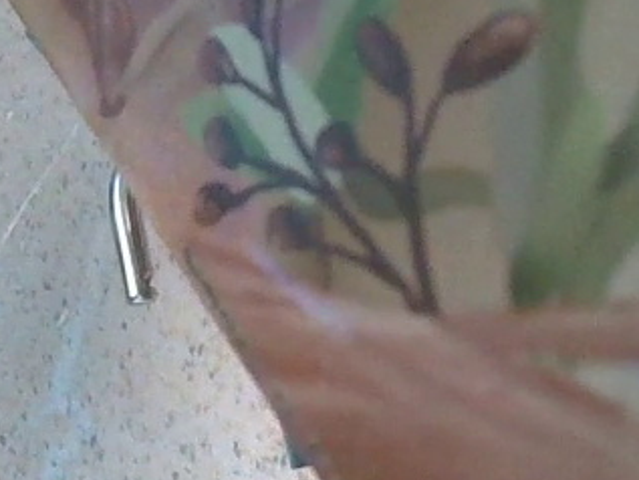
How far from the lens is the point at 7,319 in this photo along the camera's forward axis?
1.000ft

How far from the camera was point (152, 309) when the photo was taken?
0.732 ft

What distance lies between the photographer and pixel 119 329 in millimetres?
235

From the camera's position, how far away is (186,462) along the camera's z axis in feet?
0.642

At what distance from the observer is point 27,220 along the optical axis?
0.308 meters

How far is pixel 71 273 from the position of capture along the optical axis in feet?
0.882

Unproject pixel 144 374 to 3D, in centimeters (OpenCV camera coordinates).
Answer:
(-4.8, 3.7, 21.9)

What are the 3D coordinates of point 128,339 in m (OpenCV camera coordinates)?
(-0.055, 0.029, 0.230)

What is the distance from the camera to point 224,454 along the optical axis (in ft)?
0.606

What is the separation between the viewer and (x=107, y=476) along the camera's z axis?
22.3 centimetres

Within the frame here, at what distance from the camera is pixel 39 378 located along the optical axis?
27.2 centimetres
